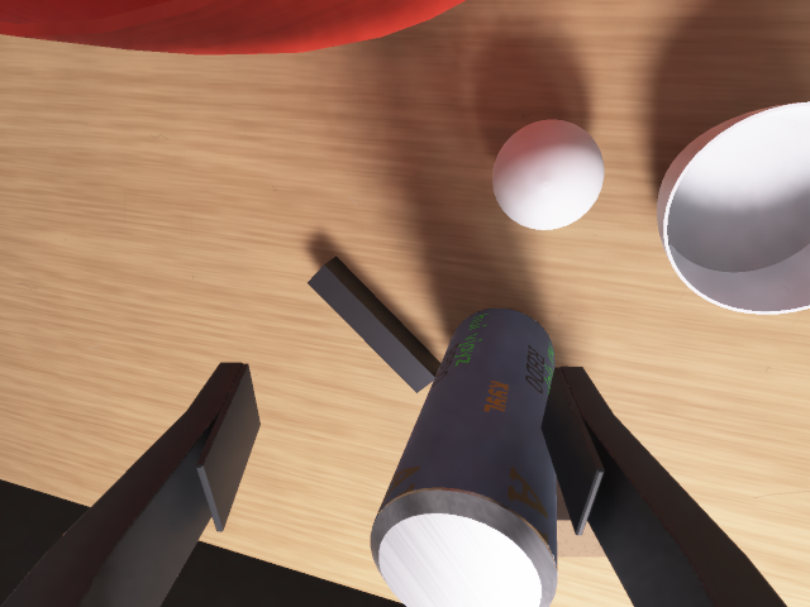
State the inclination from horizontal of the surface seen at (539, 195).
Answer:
12 degrees
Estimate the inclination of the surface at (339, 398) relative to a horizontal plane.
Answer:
0 degrees
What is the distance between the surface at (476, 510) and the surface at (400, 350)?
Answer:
5.2 inches
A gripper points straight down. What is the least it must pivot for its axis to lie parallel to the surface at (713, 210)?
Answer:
90 degrees
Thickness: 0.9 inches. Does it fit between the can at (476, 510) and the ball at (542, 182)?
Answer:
yes
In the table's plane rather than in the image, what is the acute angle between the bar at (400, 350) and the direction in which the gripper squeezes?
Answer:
43 degrees
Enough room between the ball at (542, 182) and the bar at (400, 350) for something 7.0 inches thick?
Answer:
no
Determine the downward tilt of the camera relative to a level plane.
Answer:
62 degrees
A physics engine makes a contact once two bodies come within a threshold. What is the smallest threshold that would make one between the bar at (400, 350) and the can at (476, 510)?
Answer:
0.3 inches
